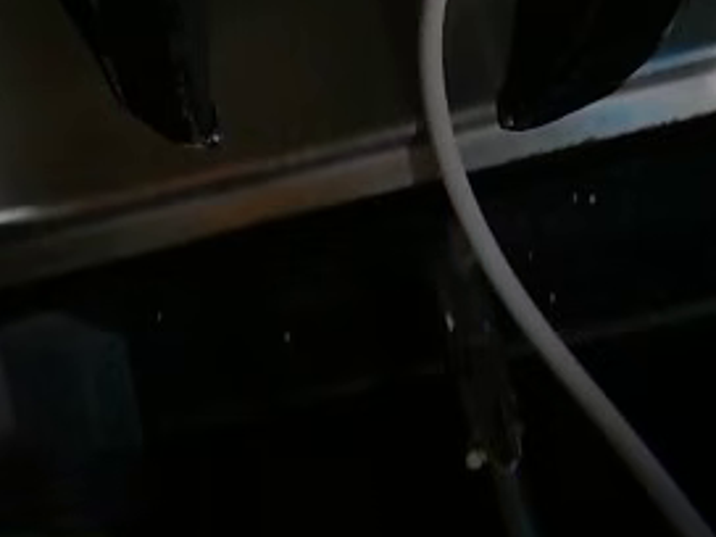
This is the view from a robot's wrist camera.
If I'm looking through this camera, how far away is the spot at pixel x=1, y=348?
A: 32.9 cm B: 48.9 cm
B

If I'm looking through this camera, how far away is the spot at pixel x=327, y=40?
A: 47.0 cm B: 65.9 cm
A

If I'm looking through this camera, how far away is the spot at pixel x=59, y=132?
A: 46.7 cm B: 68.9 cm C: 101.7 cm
A

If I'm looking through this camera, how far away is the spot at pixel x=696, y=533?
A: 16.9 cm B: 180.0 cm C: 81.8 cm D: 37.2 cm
D

